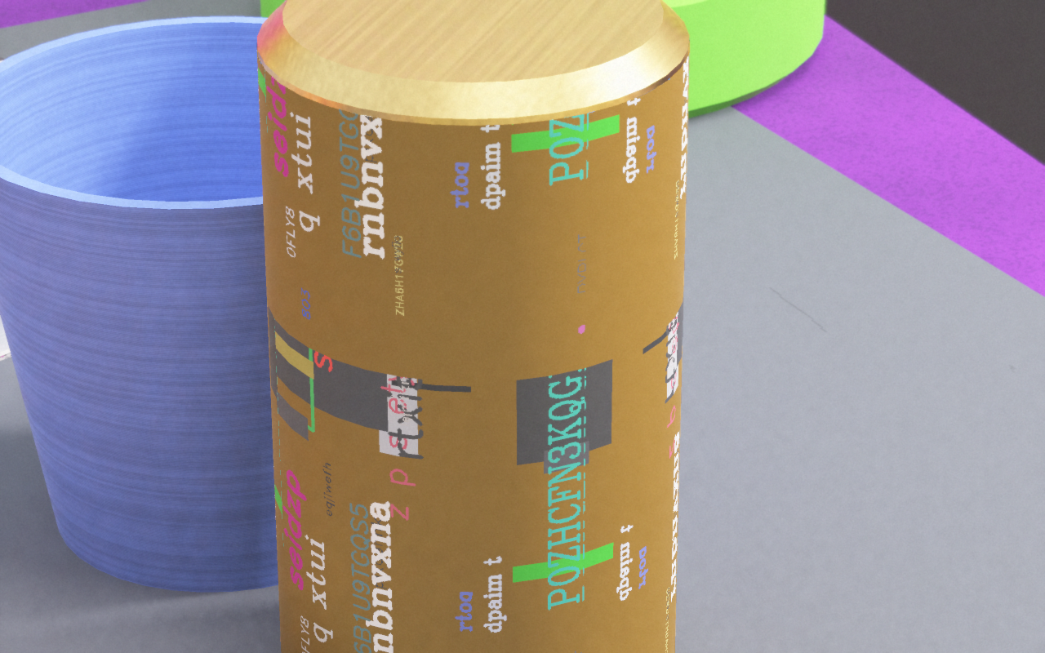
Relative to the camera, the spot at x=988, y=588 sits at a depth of 56.5 cm.
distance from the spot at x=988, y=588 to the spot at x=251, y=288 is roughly 14.4 cm
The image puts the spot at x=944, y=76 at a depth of 131.3 cm.
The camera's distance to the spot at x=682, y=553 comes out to 57.6 cm.
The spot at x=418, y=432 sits 47.7 cm from the camera.
